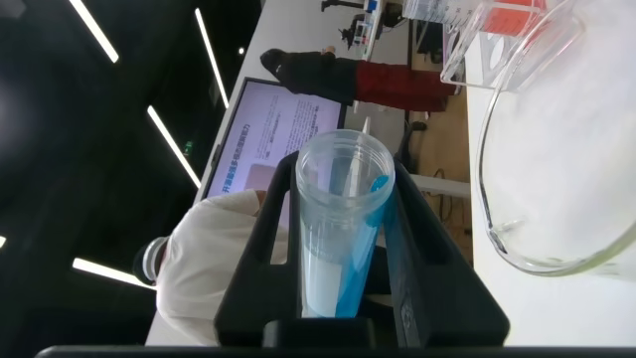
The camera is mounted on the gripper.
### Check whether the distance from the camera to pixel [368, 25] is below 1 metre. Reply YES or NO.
NO

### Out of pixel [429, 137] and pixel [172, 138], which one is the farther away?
pixel [172, 138]

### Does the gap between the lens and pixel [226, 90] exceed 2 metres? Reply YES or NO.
YES

